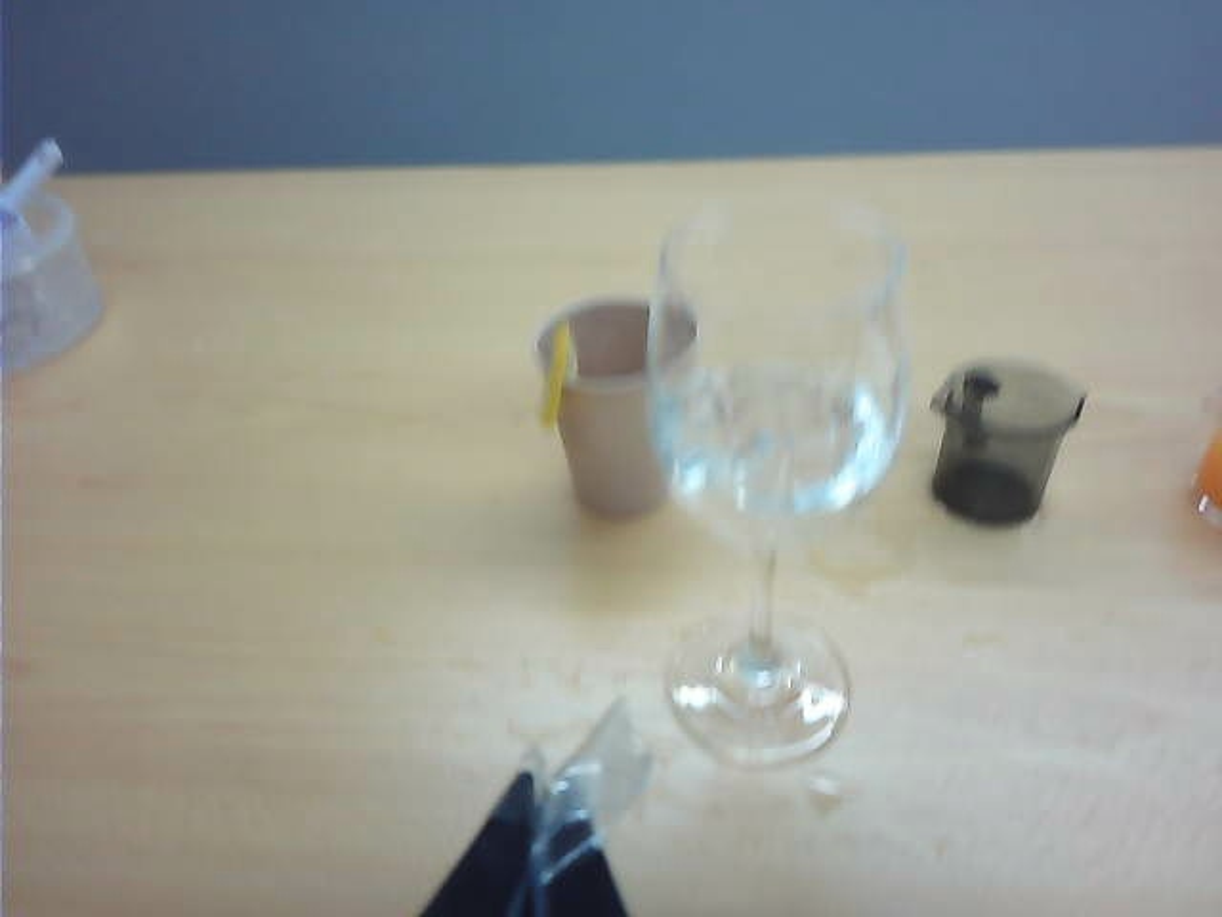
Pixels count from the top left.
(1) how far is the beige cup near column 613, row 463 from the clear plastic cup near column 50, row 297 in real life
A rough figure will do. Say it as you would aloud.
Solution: Four hundred forty-one millimetres
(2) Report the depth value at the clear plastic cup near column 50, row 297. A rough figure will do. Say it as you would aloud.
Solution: Five hundred ninety-two millimetres
